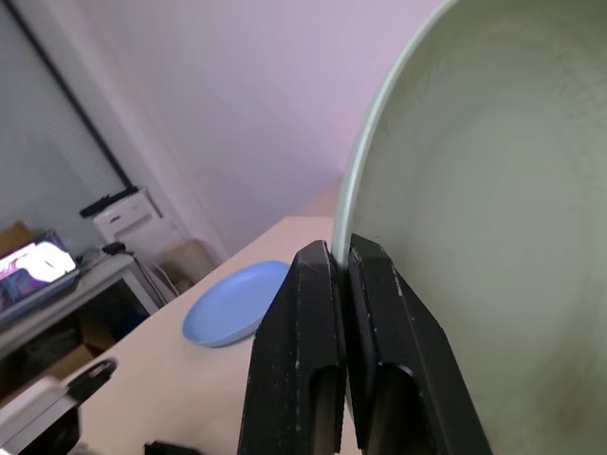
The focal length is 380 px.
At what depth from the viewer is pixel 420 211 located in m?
0.116

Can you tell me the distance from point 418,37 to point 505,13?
53 millimetres

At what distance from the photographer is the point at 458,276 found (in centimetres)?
12.3

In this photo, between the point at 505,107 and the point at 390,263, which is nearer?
the point at 390,263

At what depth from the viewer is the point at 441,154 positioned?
11.9cm

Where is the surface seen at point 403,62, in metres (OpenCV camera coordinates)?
(0.023, -0.037, 0.083)

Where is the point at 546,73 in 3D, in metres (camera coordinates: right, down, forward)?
(0.092, -0.057, 0.137)

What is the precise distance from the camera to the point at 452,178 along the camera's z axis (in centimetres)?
12.1

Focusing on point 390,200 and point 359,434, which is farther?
point 390,200

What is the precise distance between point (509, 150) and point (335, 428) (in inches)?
4.58

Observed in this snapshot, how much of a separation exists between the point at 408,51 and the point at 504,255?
0.277ft

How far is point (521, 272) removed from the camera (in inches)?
5.36

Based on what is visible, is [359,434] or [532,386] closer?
[359,434]

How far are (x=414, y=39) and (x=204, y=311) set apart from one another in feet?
1.982

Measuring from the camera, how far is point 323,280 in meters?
0.072

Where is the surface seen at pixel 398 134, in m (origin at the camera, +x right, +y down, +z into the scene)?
(0.028, -0.026, 0.105)

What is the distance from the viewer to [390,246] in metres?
0.109

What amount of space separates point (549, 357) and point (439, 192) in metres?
0.083

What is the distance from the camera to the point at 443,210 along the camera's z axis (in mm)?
120

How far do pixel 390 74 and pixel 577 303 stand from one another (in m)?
0.130

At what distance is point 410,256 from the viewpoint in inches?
4.49
